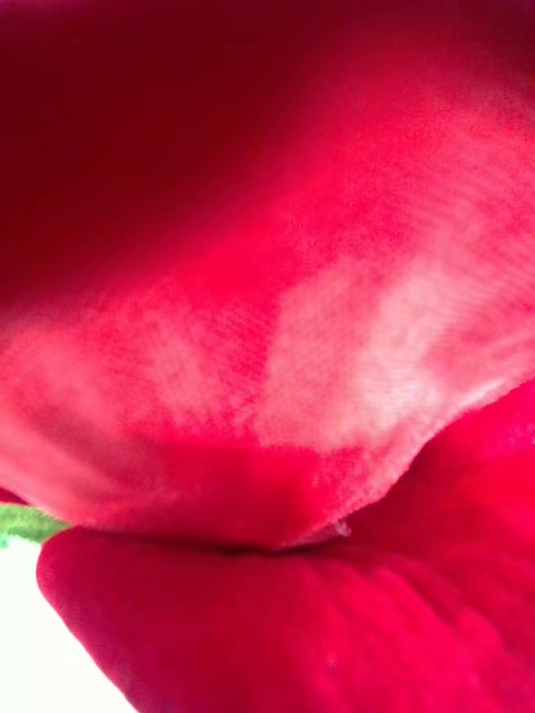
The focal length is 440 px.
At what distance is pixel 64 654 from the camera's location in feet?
0.604

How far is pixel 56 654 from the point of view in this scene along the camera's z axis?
0.598ft

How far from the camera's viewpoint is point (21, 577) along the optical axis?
168mm

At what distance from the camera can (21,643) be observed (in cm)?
17.5
